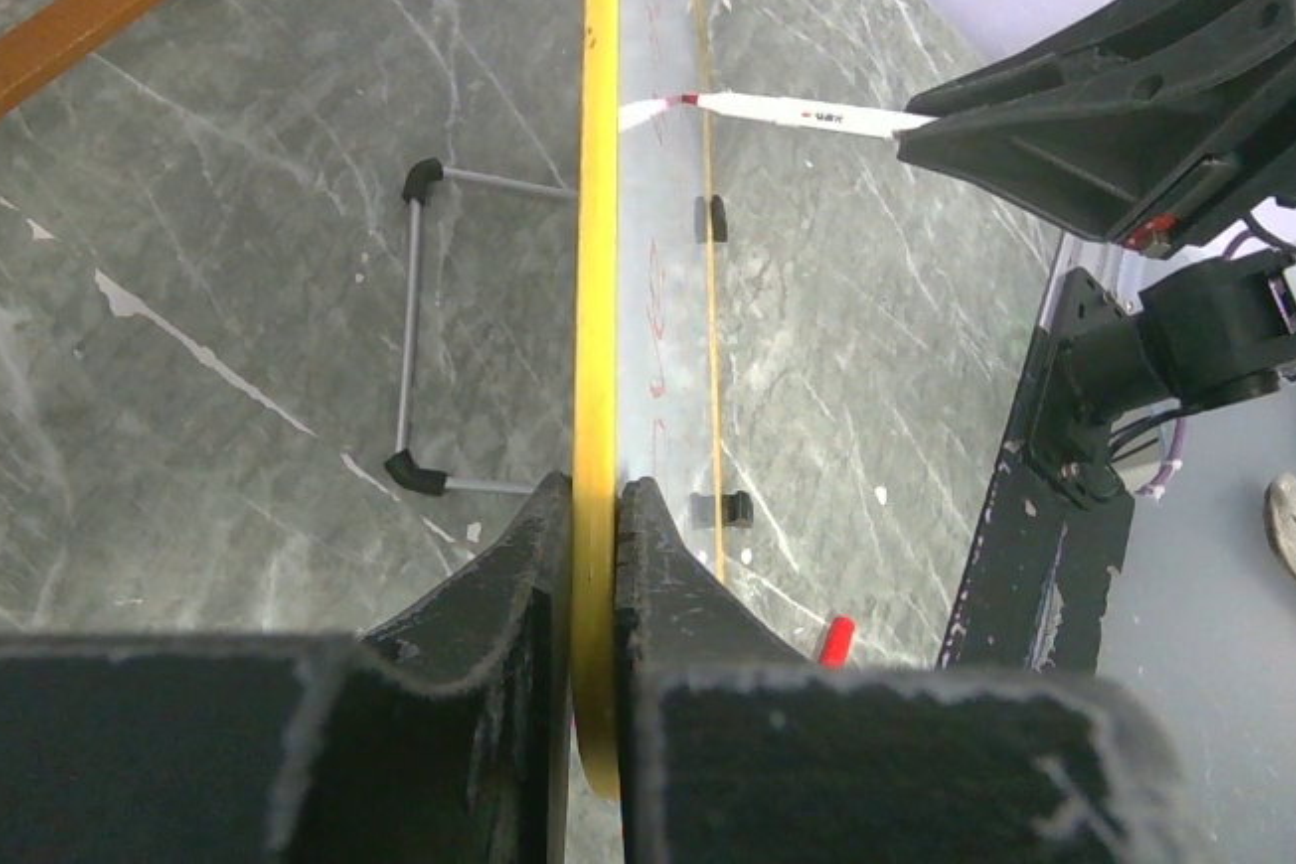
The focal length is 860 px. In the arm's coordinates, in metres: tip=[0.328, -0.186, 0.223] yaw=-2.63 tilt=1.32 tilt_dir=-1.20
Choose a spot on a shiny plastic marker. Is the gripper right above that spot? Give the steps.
Shiny plastic marker: pixel (780, 110)
Going straight down, the gripper lands at: (349, 629)
Gap right in the image ≈ 0.096 m
Gap up in the image ≈ 0.172 m
Image right, in the arm's axes = (cos(yaw), sin(yaw)) = (cos(-2.63), sin(-2.63)) = (-0.872, -0.490)
Image up, in the arm's axes = (-sin(yaw), cos(yaw)) = (0.490, -0.872)
Move = gap right · image right + gap up · image up = 0.096 · (-0.872, -0.490) + 0.172 · (0.490, -0.872) = (0.001, -0.197) m
New position = tip + move = (0.328, -0.186) + (0.001, -0.197) = (0.329, -0.383) m
Length of the move = √(0.001² + (-0.197)²) = 0.197 m
Lined up (within 0.02 m)? 0.197 ≥ 0.02, so no
